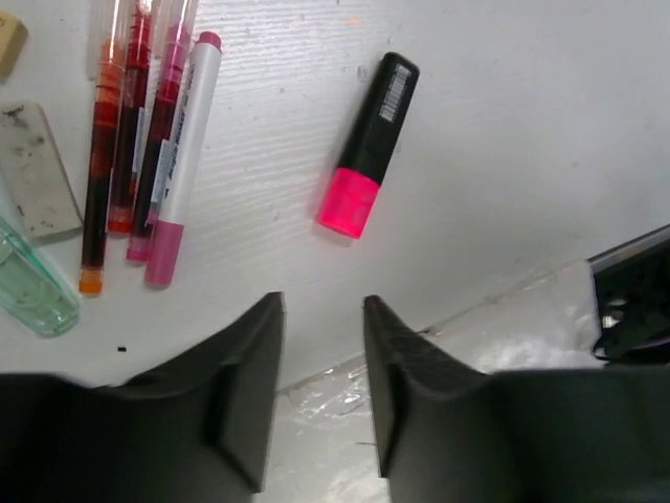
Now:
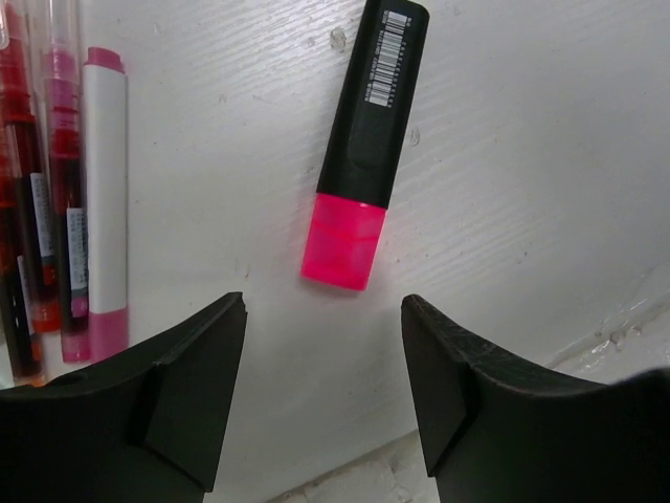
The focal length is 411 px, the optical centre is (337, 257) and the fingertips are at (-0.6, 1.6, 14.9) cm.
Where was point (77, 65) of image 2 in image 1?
[190, 40]
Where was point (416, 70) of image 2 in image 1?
[408, 104]
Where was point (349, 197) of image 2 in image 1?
[360, 172]
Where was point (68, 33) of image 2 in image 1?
[188, 17]
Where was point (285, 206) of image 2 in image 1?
[311, 174]
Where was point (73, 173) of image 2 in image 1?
[172, 115]
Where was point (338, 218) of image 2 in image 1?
[351, 185]
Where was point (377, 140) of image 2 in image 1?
[382, 141]
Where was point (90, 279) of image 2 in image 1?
[169, 197]
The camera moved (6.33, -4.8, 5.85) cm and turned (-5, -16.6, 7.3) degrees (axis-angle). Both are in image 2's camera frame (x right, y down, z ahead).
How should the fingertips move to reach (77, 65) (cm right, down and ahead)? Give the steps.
Same point in image 1: (190, 40)
Lens distortion: small
Without the rotation = (190, 40) rotated by (5, 16.6, -7.3) degrees = (283, 22)
Disparity in x = 283 − 77 = 206 px
Pixels from centre = 283 − 337 = -54 px
Depth = (focal length × move right − pixels from centre × move ahead) / disparity = (411 × 6.33 − (-54) × 5.85) / 206 = (2601.63 − (-315.9)) / 206 = 2917.53 / 206 = 14.2 cm
Right of the camera = (x − centre x) × depth / focal length = (77 − 337) × 14.2 / 411 = -9.0 cm
Down from the camera = (y − centre y) × depth / focal length = (65 − 257) × 14.2 / 411 = -6.6 cm
From the fingertips = (right, down, depth) − fingertips = (-9.0, -6.6, 14.2) − (-0.6, 1.6, 14.9) = (-8.4, -8.2, -0.7) cm
Between the fingers? no
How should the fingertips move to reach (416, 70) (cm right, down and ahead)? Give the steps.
Same point in image 1: (408, 104)
Lens distortion: small
Without the rotation = (408, 104) rotated by (5, 16.6, -7.3) degrees = (520, 27)
Disparity in x = 520 − 416 = 104 px
Pixels from centre = 520 − 337 = 183 px
Depth = (focal length × move right − pixels from centre × move ahead) / disparity = (411 × 6.33 − 183 × 5.85) / 104 = (2601.63 − 1070.55) / 104 = 1531.08 / 104 = 14.7 cm
Right of the camera = (x − centre x) × depth / focal length = (416 − 337) × 14.7 / 411 = 2.8 cm
Down from the camera = (y − centre y) × depth / focal length = (70 − 257) × 14.7 / 411 = -6.7 cm
From the fingertips = (right, down, depth) − fingertips = (2.8, -6.7, 14.7) − (-0.6, 1.6, 14.9) = (3.4, -8.3, -0.2) cm
Between the fingers? no
